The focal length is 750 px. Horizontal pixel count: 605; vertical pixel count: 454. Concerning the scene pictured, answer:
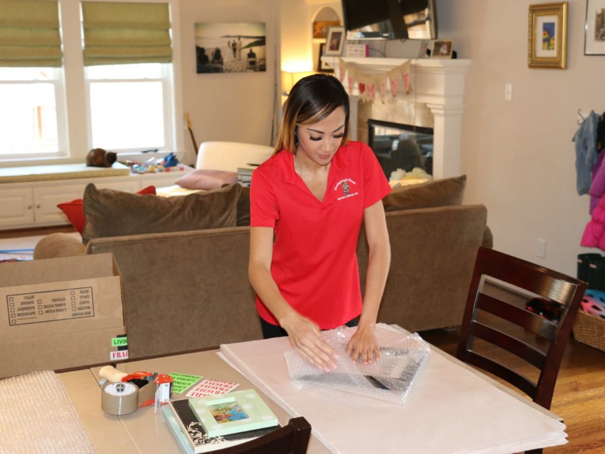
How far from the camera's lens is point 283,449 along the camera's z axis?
1135 millimetres

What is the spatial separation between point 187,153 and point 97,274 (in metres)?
5.74

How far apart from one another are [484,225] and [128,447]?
2856mm

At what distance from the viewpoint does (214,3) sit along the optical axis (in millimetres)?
7579

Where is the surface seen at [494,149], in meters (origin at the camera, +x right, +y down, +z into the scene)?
(1.34, -0.54, 5.22)

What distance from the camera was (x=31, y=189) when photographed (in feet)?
21.8

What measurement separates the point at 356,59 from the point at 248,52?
195 cm

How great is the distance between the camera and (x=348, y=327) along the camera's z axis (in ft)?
6.82

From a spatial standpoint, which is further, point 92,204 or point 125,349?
point 92,204

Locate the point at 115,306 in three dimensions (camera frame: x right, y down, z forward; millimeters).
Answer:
(-484, 204, 1952)

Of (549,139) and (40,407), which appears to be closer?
(40,407)

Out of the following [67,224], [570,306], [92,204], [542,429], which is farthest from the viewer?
[67,224]

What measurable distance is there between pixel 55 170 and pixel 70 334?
520cm

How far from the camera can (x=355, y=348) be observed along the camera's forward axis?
1.79 metres

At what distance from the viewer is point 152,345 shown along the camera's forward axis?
340 cm

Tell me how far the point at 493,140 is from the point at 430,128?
69 cm

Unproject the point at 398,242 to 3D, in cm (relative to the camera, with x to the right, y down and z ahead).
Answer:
(47, 8, 373)

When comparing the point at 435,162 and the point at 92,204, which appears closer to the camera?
the point at 92,204

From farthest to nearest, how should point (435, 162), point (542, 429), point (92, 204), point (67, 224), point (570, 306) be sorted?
point (67, 224) → point (435, 162) → point (92, 204) → point (570, 306) → point (542, 429)

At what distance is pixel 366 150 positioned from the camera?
2080 mm

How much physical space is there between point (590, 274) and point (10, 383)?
135 inches

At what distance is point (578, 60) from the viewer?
4.45 metres

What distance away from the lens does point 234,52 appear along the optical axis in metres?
7.78
